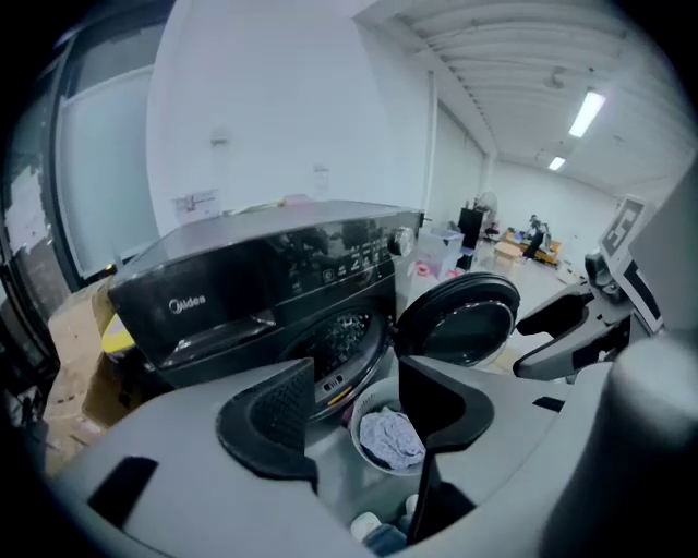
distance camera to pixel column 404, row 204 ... 1.62 m
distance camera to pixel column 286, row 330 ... 0.24 m
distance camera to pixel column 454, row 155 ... 2.16 m
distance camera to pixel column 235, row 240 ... 0.16 m
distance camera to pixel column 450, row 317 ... 0.42 m
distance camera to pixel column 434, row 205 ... 2.22 m
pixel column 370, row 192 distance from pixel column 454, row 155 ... 2.27 m
